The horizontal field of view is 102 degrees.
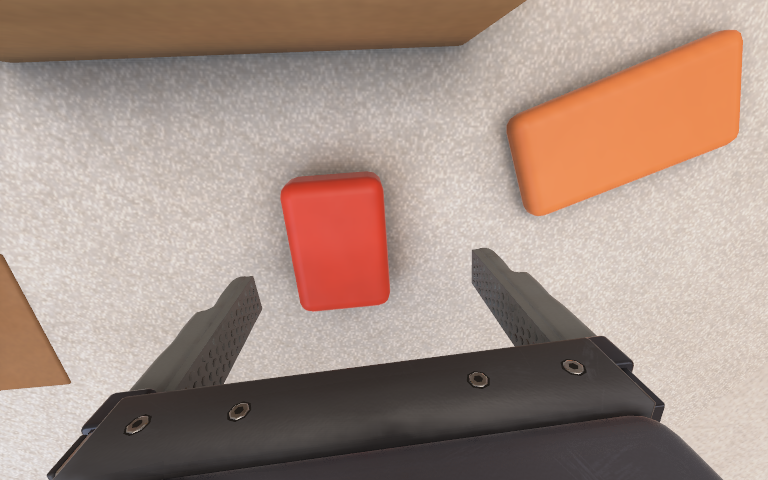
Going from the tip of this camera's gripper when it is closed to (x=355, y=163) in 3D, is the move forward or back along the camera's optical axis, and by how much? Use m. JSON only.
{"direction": "forward", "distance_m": 0.070}

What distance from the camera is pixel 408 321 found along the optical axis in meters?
0.287

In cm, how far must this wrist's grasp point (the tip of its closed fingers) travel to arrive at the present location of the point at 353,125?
11.9

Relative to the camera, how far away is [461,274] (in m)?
0.273

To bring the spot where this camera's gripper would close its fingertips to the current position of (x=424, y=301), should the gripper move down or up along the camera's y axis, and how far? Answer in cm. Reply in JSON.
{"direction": "down", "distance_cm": 3.5}

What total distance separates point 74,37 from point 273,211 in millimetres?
133

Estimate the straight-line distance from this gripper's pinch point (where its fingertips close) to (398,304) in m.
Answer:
0.125

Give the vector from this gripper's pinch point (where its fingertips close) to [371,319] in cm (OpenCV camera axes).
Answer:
(-0.2, 5.1, 12.1)

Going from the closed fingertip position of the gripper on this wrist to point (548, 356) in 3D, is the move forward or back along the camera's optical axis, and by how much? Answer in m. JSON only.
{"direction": "back", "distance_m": 0.092}

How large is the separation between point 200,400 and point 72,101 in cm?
24.7

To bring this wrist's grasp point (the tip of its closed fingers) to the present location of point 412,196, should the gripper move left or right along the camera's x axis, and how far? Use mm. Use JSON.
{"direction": "right", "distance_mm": 32}

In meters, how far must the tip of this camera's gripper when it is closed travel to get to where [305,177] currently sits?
0.099

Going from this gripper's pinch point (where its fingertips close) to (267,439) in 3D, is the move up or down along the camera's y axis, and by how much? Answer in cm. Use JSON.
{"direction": "down", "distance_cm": 1.7}

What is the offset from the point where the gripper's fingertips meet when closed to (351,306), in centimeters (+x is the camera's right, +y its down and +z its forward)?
(-1.5, 3.0, 7.4)

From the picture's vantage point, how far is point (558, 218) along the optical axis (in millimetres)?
261

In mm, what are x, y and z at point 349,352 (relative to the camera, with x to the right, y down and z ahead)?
(-32, 106, 295)

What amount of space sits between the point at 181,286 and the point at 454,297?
0.758 ft

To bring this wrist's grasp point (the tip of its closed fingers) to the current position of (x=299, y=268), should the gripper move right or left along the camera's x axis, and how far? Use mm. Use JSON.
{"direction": "left", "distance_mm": 50}

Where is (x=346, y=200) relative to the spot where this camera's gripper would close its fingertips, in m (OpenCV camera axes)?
(-0.015, -0.046, 0.043)

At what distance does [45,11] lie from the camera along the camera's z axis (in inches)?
4.52
